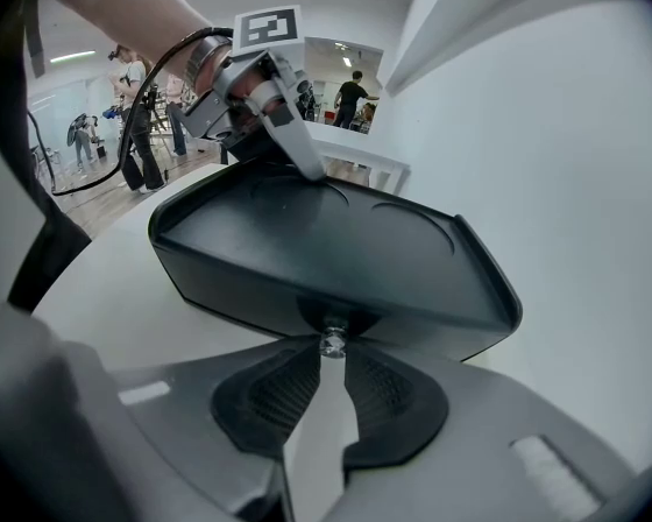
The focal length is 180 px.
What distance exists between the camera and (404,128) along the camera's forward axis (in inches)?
38.23

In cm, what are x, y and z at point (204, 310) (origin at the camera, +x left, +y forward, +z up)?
(9.5, 12.1, -4.0)

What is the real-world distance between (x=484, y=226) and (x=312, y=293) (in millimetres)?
385

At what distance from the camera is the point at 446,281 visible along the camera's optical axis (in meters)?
0.10

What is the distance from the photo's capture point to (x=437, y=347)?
4.27 inches

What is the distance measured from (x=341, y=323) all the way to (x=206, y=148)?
3670 mm

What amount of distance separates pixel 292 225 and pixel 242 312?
0.216ft

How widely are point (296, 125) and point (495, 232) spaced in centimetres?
36.3

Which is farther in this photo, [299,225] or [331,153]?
[331,153]

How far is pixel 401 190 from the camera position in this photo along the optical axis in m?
0.82

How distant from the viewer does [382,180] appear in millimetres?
854

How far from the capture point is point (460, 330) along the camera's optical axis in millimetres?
77

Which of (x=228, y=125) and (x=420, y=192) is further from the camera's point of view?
(x=420, y=192)

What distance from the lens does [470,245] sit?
132mm

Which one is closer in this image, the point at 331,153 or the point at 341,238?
the point at 341,238

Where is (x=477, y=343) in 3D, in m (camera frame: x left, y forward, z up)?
(-0.096, 0.085, -0.054)

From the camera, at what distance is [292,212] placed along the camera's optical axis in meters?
0.12

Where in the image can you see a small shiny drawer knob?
(332, 339)
